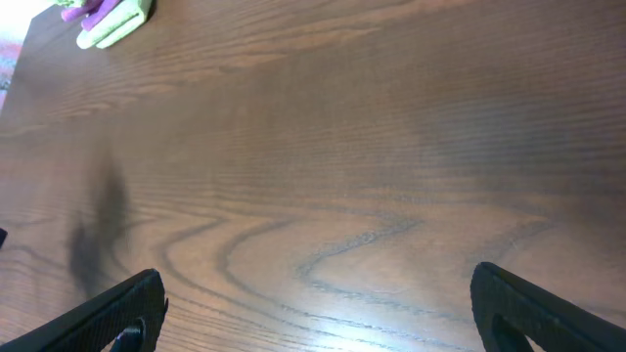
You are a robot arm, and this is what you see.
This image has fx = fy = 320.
<question>From this vantage point, how far off is the spot at <335, 133>?</question>
<answer>Roughly 11.5 inches.</answer>
<question>Find the depth of the spot at <495, 176>.</question>
<answer>Roughly 8.7 inches.</answer>
<question>Is the spot at <406, 66> nearer to the camera than the spot at <175, 173>, or the other way round?</question>
<answer>The spot at <406, 66>.</answer>
<question>what is distance of the spot at <144, 231> to the camera</question>
<answer>Roughly 15.5 inches.</answer>
